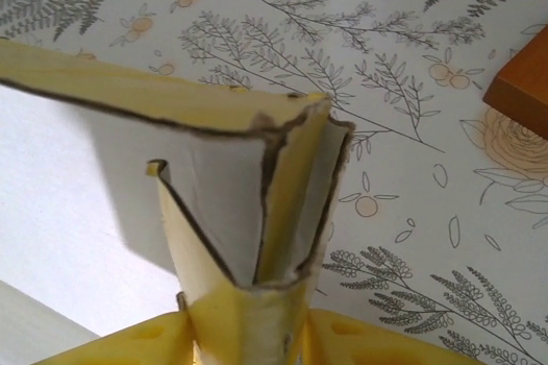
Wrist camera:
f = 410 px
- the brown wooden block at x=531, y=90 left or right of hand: right
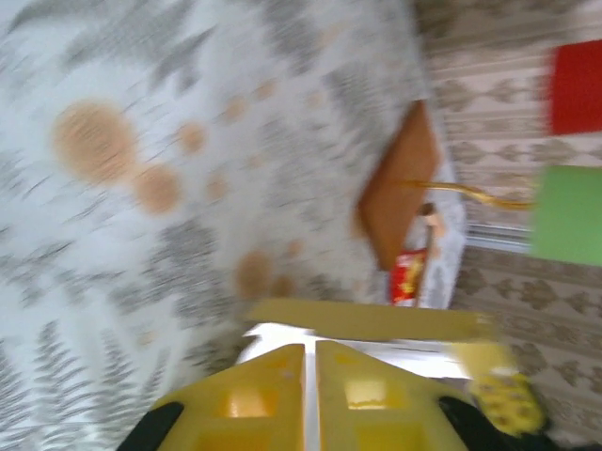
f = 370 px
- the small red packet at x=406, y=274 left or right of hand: right
